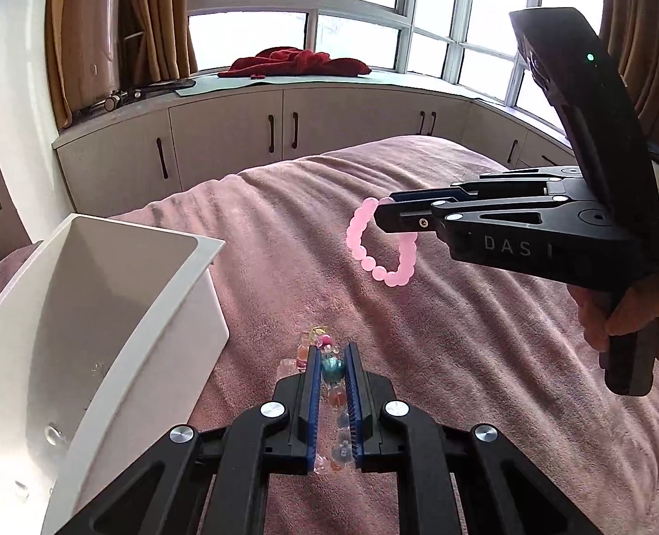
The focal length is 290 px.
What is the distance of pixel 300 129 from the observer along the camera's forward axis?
900 mm

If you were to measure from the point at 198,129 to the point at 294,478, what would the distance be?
0.859 metres

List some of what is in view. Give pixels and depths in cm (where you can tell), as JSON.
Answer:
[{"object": "pink bracelet", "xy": [384, 248]}, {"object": "blanket", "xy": [467, 333], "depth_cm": 22.7}, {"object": "mixed bracelet", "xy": [332, 381]}]

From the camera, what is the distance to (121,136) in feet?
1.938

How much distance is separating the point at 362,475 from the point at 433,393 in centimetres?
8.1

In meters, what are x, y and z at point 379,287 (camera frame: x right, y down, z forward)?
(0.046, 0.018, 0.266)

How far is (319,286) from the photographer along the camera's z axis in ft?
0.882

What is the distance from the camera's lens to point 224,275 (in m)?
0.267

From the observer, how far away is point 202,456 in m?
0.061

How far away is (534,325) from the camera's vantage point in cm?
23.2

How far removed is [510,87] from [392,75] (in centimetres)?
89.7

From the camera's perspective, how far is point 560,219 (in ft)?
0.258

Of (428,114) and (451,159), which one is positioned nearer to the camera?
(451,159)

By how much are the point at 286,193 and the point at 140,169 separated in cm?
61.5

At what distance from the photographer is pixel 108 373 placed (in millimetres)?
95

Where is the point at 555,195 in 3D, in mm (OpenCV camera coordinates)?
(102, -34, 100)

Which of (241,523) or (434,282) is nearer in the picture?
(241,523)
